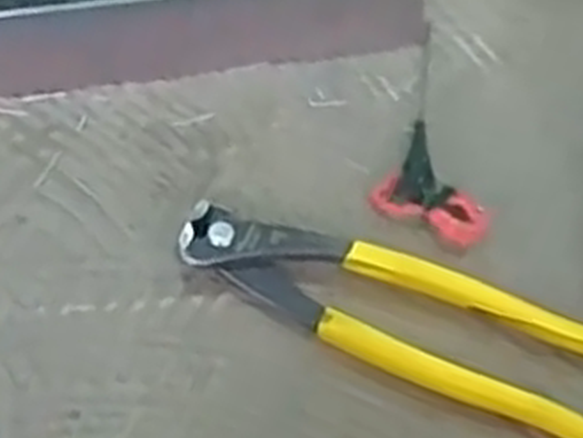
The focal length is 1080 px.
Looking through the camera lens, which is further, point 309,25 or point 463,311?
point 309,25

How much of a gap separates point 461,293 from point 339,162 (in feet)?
0.261

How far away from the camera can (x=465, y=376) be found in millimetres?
400

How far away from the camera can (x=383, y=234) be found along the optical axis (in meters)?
0.437

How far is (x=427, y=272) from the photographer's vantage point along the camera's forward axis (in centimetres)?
41.5

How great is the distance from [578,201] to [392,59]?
102mm

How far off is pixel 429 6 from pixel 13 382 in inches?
10.24

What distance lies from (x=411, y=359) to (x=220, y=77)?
156 mm

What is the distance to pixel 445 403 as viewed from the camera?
0.397 meters

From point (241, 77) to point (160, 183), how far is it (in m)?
0.068

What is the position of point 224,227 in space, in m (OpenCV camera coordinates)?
(-0.026, 0.003, 0.415)

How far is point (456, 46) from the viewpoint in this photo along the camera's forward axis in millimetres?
497

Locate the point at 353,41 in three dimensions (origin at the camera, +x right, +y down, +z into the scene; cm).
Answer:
(2.8, -8.0, 48.6)

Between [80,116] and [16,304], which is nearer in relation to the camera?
[16,304]

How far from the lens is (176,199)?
0.438 meters

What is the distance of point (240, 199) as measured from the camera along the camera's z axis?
0.440 metres

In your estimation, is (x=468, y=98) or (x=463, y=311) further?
(x=468, y=98)

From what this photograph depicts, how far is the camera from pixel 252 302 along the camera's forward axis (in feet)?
1.349

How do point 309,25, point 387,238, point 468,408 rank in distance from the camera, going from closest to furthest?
point 468,408 → point 387,238 → point 309,25

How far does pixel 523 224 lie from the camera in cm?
45.1

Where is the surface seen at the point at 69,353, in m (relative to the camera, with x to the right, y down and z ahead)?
(-0.081, 0.049, 0.397)

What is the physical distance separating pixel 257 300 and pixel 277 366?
0.087ft

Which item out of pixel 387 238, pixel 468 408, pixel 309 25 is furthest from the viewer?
pixel 309 25
